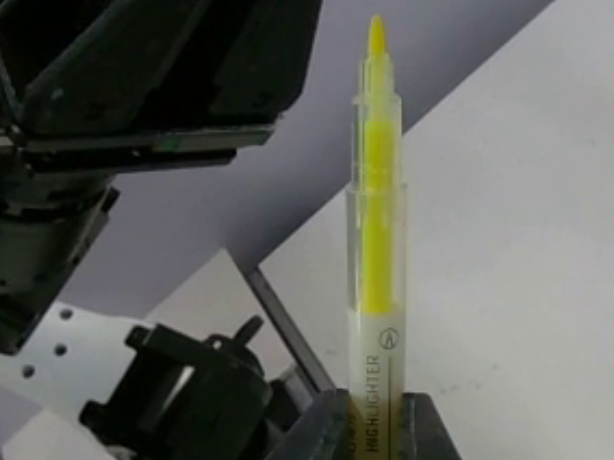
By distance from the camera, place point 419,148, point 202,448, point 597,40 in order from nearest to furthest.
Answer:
point 202,448 → point 597,40 → point 419,148

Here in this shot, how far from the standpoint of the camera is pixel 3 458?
77.3 centimetres

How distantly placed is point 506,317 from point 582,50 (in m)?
0.250

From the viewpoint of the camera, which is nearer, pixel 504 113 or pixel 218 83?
pixel 218 83

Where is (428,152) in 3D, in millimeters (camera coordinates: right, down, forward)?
(99, -62, 690)

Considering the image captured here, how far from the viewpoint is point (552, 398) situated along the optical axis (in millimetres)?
463

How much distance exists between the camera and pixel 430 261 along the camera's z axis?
1.979 feet

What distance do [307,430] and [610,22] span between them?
614mm

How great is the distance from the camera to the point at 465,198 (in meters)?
0.624

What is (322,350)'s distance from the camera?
61.1 cm

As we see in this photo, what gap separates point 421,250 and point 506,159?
0.304ft

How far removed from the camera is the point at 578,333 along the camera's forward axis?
0.480 m

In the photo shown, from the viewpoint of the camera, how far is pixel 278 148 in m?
0.752

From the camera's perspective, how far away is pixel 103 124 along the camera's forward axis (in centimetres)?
17.2

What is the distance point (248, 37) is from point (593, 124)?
1.562 feet

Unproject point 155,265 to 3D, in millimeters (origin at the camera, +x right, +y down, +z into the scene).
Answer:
(-129, 32, 756)

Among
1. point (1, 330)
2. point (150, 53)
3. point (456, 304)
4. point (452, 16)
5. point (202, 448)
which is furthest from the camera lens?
point (452, 16)

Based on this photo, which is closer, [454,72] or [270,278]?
[270,278]

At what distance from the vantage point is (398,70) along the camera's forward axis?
0.757m

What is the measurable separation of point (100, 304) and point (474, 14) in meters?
0.413

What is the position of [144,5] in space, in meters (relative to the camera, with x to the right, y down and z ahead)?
(-0.027, -0.037, 0.150)

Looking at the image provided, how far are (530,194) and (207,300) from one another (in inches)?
11.53

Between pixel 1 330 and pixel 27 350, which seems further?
pixel 27 350
